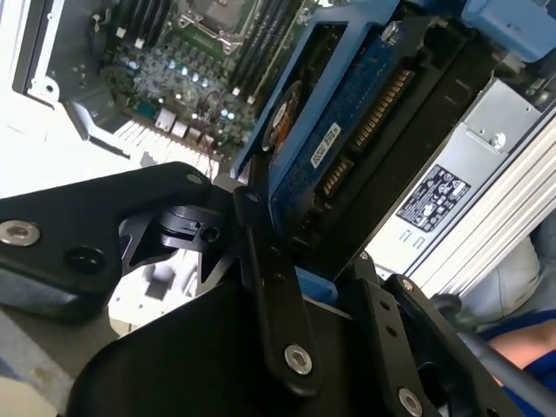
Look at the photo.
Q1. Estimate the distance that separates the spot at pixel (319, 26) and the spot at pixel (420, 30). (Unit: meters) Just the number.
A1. 0.090

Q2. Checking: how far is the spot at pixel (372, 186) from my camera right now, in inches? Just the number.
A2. 4.0

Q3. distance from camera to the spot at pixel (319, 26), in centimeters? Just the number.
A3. 16.7

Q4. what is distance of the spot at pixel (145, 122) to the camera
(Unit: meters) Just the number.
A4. 0.408

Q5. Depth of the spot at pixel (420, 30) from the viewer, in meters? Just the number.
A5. 0.090

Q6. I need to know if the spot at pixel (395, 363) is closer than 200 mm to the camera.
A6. Yes.

